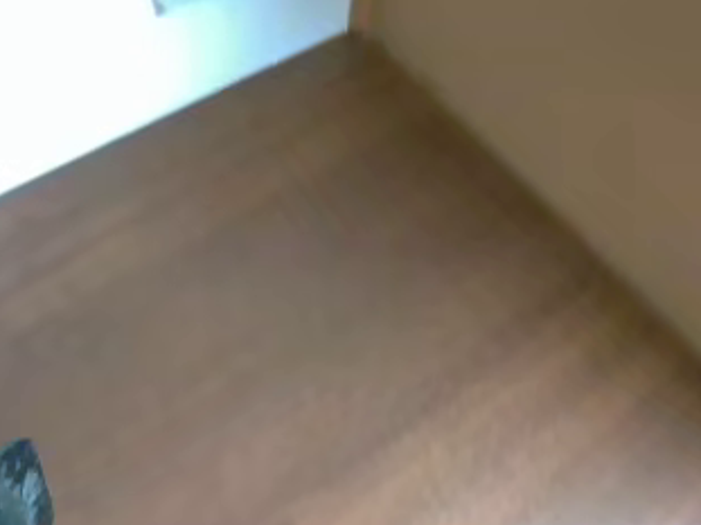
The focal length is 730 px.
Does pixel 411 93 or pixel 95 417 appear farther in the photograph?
pixel 411 93

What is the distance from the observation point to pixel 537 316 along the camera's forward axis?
673 mm

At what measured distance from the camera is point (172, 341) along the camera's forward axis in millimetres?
658

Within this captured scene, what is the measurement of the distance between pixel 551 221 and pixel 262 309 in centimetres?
29.8

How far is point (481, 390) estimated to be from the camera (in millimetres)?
637

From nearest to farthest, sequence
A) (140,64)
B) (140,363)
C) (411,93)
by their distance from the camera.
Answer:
(140,363), (140,64), (411,93)

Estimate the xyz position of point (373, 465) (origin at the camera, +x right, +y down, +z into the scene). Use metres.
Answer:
(0.020, 0.163, 0.604)

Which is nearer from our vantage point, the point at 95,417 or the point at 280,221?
the point at 95,417

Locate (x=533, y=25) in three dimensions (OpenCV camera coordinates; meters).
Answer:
(0.161, -0.209, 0.621)

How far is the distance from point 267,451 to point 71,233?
0.937 ft

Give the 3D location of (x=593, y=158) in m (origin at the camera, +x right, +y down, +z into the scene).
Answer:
(0.220, -0.093, 0.639)

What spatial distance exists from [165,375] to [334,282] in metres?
0.167

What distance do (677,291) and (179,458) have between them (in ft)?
1.466

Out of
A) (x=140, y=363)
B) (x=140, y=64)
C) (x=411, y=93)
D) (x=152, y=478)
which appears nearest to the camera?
(x=152, y=478)

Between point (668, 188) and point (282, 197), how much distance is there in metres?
0.364

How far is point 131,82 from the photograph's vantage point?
720mm

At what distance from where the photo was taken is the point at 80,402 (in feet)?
2.063

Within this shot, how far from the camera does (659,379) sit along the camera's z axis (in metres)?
0.643

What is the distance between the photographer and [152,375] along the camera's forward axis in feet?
2.106

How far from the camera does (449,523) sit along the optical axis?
58.2 cm

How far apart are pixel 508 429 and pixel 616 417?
97 mm

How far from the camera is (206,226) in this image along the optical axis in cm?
71.9
